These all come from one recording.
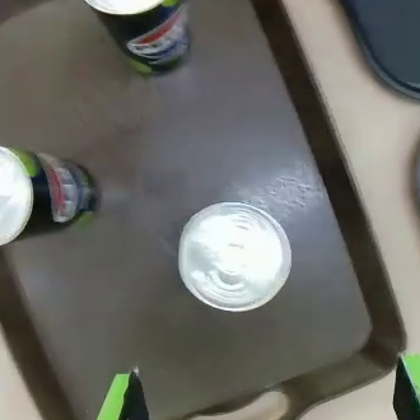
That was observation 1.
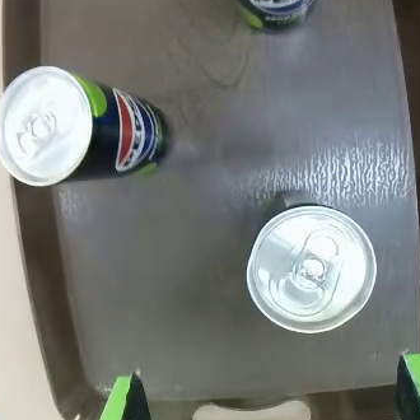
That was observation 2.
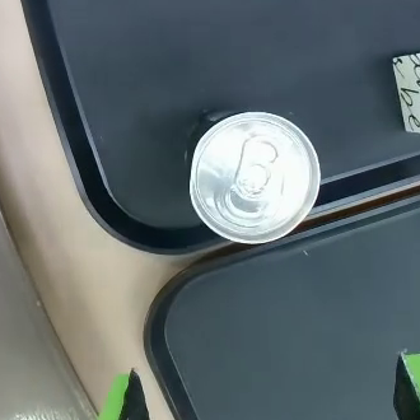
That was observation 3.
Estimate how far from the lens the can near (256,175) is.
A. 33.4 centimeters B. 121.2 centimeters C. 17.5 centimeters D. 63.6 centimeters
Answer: C. 17.5 centimeters
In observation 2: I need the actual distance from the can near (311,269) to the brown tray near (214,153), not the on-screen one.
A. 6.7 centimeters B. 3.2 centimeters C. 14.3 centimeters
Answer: C. 14.3 centimeters
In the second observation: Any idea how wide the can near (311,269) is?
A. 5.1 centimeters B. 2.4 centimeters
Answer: A. 5.1 centimeters
